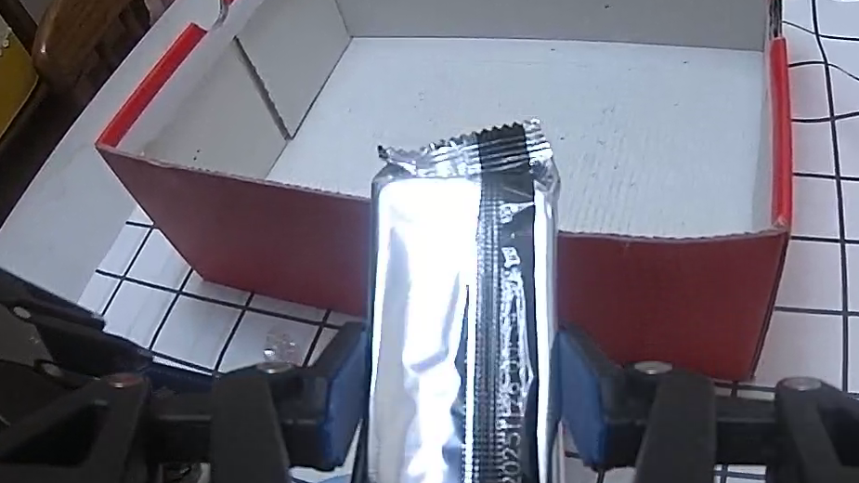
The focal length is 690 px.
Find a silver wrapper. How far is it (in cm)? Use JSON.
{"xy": [461, 422], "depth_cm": 12.5}
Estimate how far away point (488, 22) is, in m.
0.421
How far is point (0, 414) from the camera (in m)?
0.153
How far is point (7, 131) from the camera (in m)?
1.653
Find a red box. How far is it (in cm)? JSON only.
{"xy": [610, 11], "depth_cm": 38.7}
